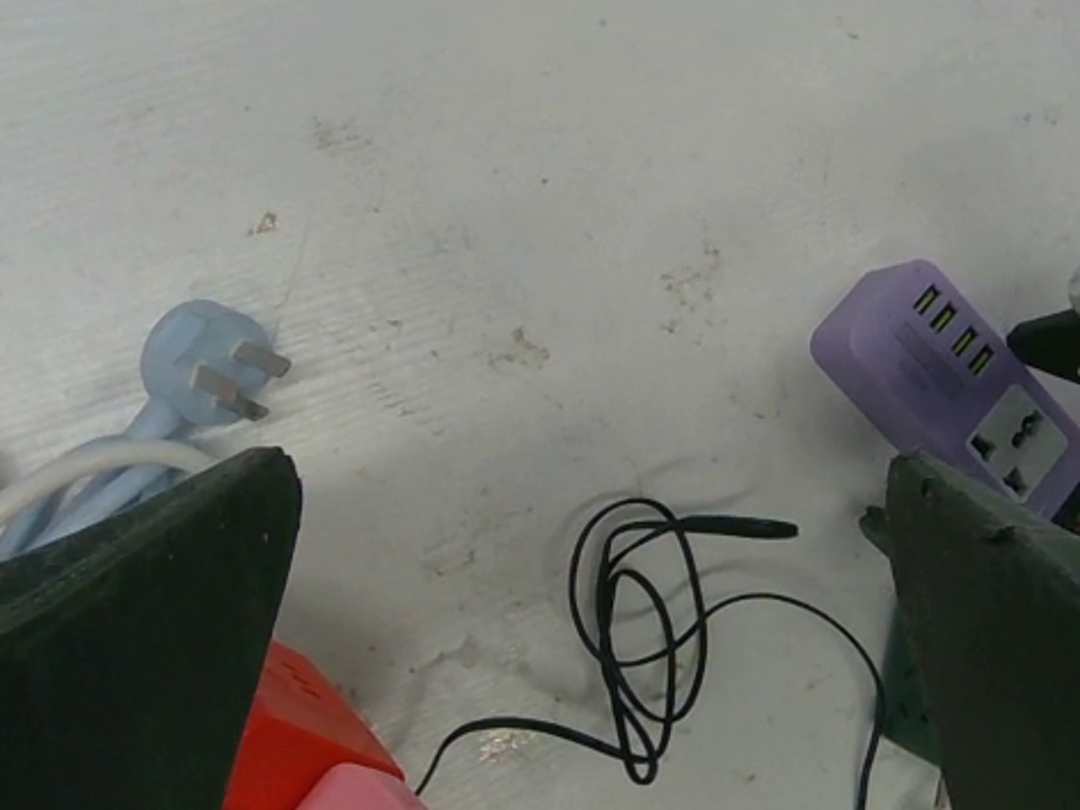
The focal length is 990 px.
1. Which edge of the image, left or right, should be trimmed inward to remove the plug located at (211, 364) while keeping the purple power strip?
Left
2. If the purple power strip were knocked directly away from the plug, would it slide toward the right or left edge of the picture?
Right
